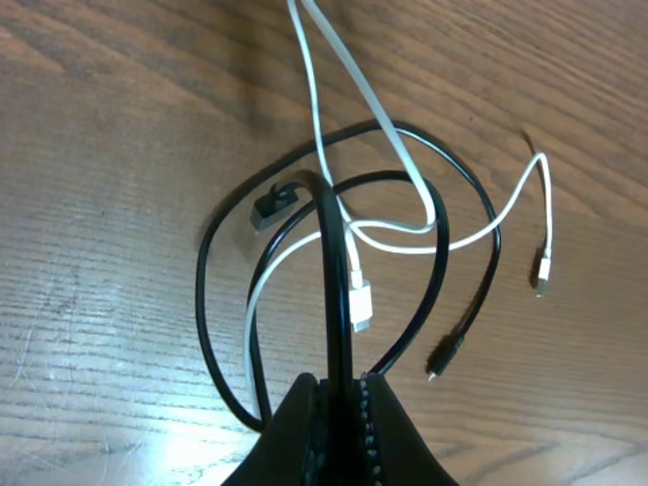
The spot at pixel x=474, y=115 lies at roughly 10.7in from the camera.
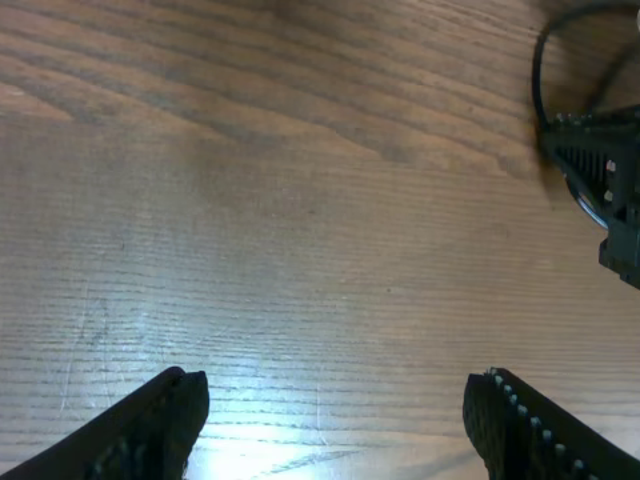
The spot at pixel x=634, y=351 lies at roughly 12.5in from the camera.
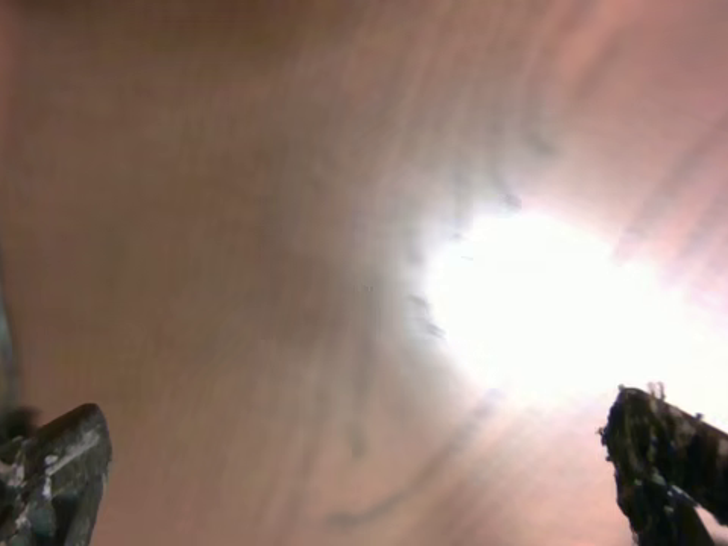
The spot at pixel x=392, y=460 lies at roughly 9.7in from the camera.
